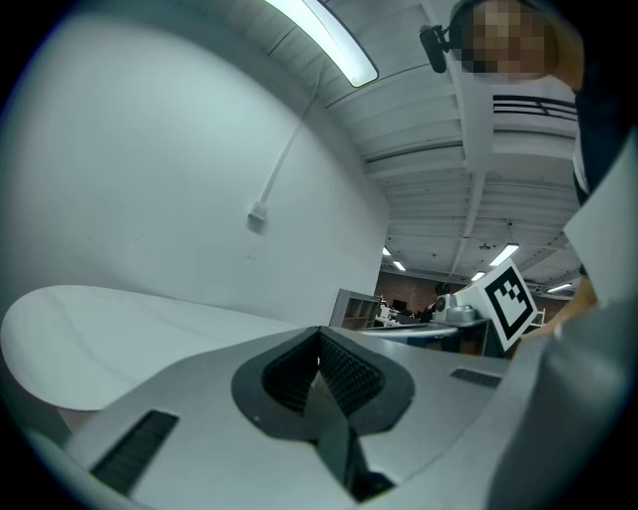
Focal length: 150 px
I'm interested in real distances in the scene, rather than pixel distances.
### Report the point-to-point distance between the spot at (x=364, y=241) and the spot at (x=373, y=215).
0.40 meters.

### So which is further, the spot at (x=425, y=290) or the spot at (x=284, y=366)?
The spot at (x=425, y=290).

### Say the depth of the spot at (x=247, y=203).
0.76 meters.

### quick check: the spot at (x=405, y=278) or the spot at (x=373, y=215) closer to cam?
The spot at (x=373, y=215).

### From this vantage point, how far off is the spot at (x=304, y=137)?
0.97 meters.

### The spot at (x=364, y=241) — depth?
1.71 meters.

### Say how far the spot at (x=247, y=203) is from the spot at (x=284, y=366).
0.85 meters.

